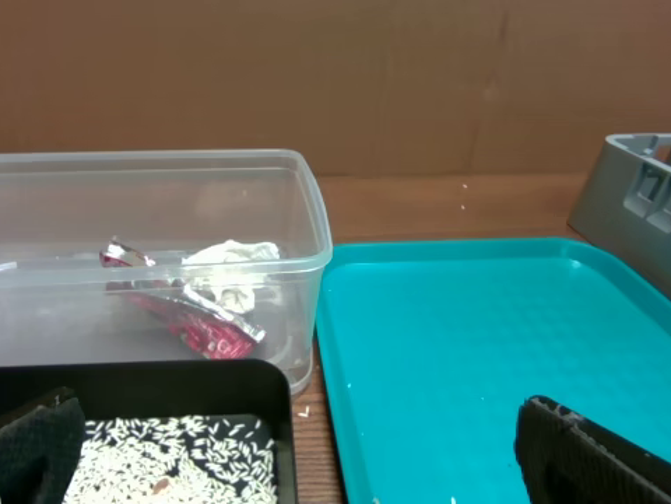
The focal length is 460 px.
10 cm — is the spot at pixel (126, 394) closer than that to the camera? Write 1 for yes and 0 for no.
0
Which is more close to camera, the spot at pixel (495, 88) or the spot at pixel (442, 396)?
The spot at pixel (442, 396)
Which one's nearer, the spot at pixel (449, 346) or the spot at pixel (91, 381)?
The spot at pixel (91, 381)
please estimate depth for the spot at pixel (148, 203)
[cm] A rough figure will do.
40 cm
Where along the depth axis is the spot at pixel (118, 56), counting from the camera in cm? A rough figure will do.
51 cm
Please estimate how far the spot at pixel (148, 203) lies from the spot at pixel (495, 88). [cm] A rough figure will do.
46 cm
